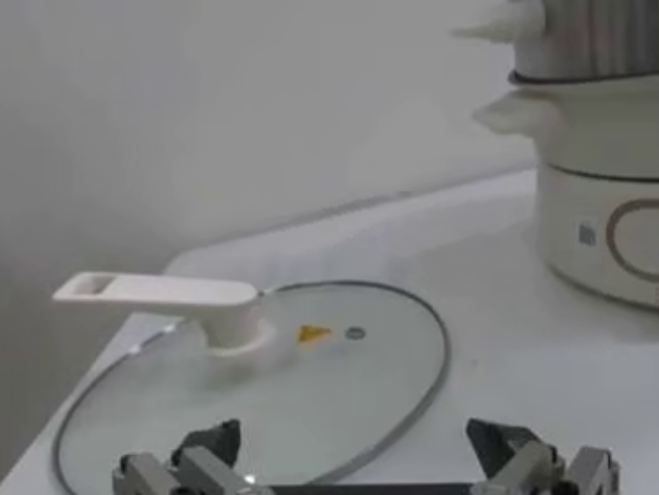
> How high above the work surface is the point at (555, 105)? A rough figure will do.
0.14 meters
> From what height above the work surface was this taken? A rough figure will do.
0.21 meters
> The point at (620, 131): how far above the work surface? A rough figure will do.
0.12 meters
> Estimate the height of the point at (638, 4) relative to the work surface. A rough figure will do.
0.19 meters
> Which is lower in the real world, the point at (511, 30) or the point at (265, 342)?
The point at (265, 342)
